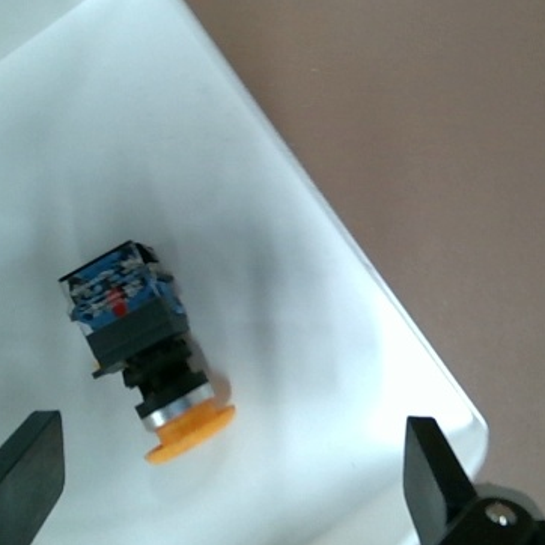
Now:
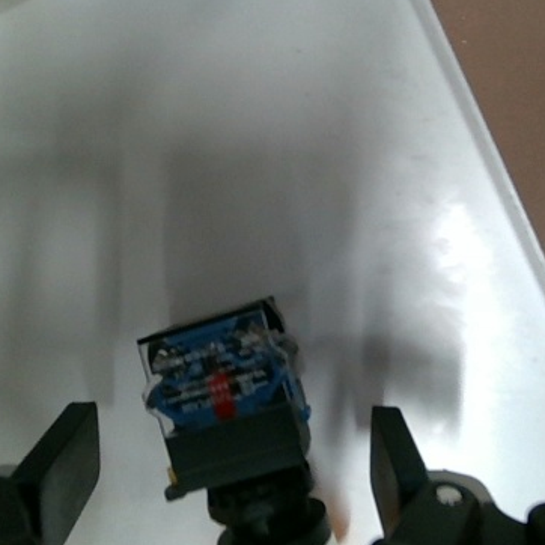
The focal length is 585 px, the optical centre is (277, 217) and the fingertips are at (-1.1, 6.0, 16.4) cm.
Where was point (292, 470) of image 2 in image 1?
[168, 339]
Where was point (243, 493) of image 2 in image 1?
[140, 360]
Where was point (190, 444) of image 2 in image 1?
[101, 336]
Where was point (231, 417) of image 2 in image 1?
[124, 313]
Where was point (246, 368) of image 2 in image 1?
[128, 280]
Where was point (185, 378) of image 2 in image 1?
[92, 295]
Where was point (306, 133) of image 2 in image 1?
[153, 137]
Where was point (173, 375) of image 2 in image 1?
[85, 296]
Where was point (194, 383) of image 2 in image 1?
[98, 297]
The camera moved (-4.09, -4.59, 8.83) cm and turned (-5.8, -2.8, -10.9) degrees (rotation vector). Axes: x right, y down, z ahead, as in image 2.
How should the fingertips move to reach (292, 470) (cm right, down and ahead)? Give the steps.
Same point in image 1: (168, 339)
Lens distortion: small
Corrected for the turn = (168, 339) rotated by (5.8, 2.8, 10.9) degrees = (183, 258)
Shift in y = 258 - 470 = -212 px
Pixels from centre = 258 - 217 = 41 px
Depth = (focal length * move down - pixels from centre * move ahead) / shift = (585 * (-4.59) - 41 * 8.83) / (-212) = (-2685.15 - 362.03) / (-212) = -3047.18 / (-212) = 14.4 cm
Right of the camera = (x - centre x) * depth / focal length = (292 - 277) * 14.4 / 585 = 0.4 cm
Down from the camera = (y - centre y) * depth / focal length = (470 - 217) * 14.4 / 585 = 6.2 cm
Offset = (right, down, depth) - fingertips = (0.4, 6.2, 14.4) - (-1.1, 6.0, 16.4) = (1.5, 0.2, -2.0) cm
Between the fingers? yes
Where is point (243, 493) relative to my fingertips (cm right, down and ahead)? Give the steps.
Same point in image 1: (140, 360)
Lens distortion: small
Corrected for the turn = (140, 360) rotated by (5.8, 2.8, 10.9) degrees = (153, 273)
Shift in y = 273 - 493 = -220 px
Pixels from centre = 273 - 217 = 56 px
Depth = (focal length * move down - pixels from centre * move ahead) / shift = (585 * (-4.59) - 56 * 8.83) / (-220) = (-2685.15 - 494.48) / (-220) = -3179.63 / (-220) = 14.5 cm
Right of the camera = (x - centre x) * depth / focal length = (243 - 277) * 14.5 / 585 = -0.8 cm
Down from the camera = (y - centre y) * depth / focal length = (493 - 217) * 14.5 / 585 = 6.8 cm
Offset = (right, down, depth) - fingertips = (-0.8, 6.8, 14.5) - (-1.1, 6.0, 16.4) = (0.3, 0.8, -1.9) cm
Between the fingers? yes
